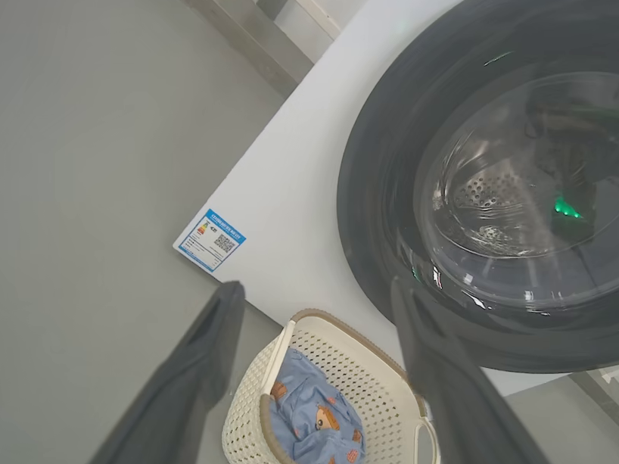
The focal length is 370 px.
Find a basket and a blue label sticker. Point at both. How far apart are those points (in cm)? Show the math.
Basket: pixel (360, 369), depth ≈ 58.9 cm
Blue label sticker: pixel (212, 240), depth ≈ 52.3 cm
Offset in the image plane ≈ 29.6 cm
Depth offset = 58.9 - 52.3 = 6.6 cm
Straight-line distance = √(offset in the image plane² + depth offset²) = √(29.6² + 6.6²) = 30.3 cm
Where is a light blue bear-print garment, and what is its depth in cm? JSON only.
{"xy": [316, 423], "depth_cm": 48.8}
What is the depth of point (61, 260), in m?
0.455
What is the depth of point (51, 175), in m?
0.502
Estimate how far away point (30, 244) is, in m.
0.440
